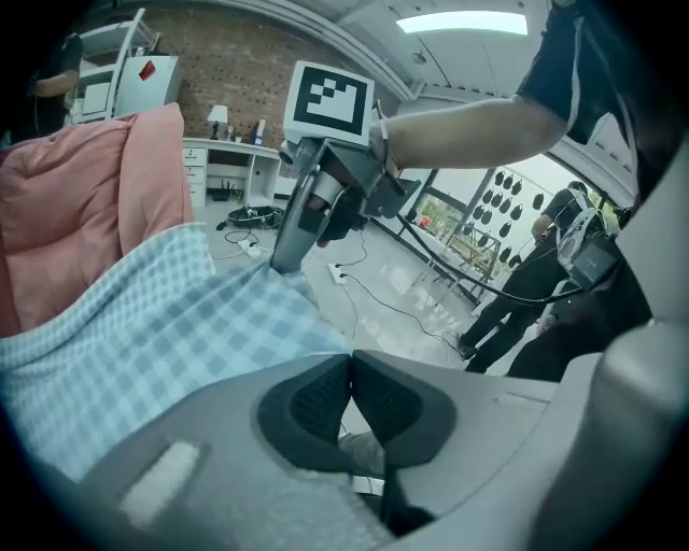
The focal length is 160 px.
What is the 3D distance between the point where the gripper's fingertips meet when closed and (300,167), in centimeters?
16.0

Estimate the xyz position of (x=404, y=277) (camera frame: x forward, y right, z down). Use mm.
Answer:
(1868, 663, 90)

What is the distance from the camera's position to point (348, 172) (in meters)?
0.115

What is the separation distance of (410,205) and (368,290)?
219.2 cm

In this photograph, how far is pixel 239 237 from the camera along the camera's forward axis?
1278 mm

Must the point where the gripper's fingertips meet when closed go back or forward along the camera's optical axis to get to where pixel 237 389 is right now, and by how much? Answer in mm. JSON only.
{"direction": "back", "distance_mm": 61}

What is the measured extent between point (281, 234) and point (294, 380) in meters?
0.114

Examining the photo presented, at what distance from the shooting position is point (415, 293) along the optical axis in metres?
1.666

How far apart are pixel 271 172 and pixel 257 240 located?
3.701ft

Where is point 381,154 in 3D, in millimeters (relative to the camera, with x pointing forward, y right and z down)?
(116, 27, -95)

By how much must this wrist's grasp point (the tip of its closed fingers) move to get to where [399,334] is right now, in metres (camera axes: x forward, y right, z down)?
(1.019, 0.375, 0.428)

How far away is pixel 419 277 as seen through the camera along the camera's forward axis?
6.488 feet

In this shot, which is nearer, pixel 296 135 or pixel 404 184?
pixel 296 135

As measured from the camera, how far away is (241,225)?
139.9 cm

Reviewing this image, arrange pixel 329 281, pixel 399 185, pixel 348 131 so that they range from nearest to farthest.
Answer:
pixel 348 131
pixel 399 185
pixel 329 281

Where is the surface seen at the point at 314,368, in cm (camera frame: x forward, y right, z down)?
(7.6, -1.7, 5.2)

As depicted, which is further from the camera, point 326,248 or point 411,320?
point 326,248

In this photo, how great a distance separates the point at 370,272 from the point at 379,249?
0.707 m

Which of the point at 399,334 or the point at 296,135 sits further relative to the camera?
the point at 399,334

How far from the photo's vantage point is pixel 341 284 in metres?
1.343

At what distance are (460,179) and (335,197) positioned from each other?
125.36 inches

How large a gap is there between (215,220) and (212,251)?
568 mm

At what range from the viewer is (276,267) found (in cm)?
14.9

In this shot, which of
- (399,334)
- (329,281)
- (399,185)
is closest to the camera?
(399,185)

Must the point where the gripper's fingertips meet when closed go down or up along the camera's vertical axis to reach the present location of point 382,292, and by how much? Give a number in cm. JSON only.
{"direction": "down", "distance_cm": 15.7}

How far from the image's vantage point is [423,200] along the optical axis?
269.1 cm

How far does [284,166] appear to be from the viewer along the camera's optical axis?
216.5 centimetres
